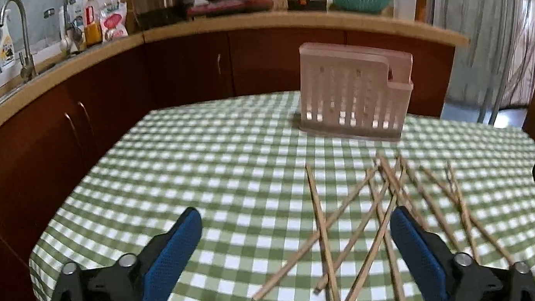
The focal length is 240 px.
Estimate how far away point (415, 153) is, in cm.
37.0
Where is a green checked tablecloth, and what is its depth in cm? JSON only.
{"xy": [220, 166], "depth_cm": 34.4}
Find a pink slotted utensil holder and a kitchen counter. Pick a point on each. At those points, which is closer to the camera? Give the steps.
Pink slotted utensil holder: pixel (353, 90), depth ~ 35.7 cm
Kitchen counter: pixel (258, 22), depth ~ 63.6 cm
Compare the depths: 35.7 < 63.6
Answer: pink slotted utensil holder
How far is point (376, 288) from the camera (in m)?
0.188
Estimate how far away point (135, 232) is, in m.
0.230
